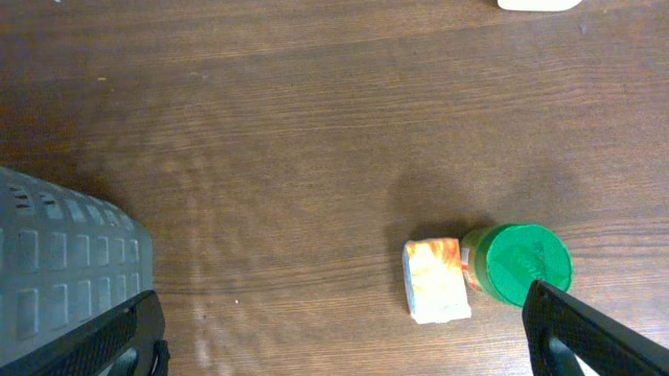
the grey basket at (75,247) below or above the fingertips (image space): Above.
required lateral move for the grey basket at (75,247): Left.
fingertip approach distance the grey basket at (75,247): 126mm.
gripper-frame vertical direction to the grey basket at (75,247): Down.
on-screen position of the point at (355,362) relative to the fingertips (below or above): Below.
